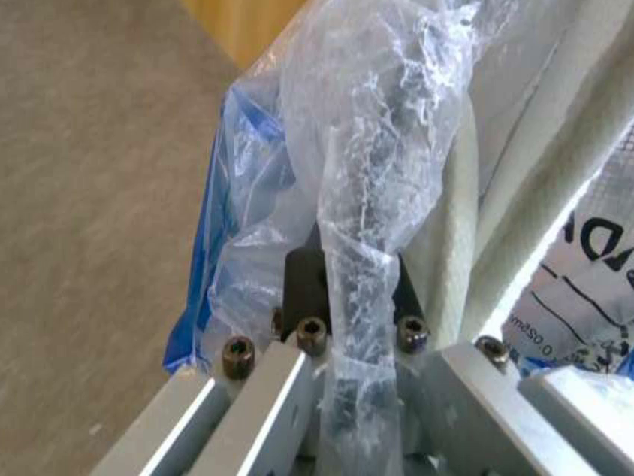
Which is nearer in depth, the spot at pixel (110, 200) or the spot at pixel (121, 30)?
the spot at pixel (110, 200)
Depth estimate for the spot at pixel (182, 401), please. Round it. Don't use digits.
eight centimetres
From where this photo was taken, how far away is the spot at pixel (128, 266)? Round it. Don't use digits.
thirty-eight centimetres
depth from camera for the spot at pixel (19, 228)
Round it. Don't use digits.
thirty-six centimetres
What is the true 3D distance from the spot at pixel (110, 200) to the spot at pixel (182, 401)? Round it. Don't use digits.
thirty-nine centimetres
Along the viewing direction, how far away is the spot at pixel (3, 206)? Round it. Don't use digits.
thirty-six centimetres
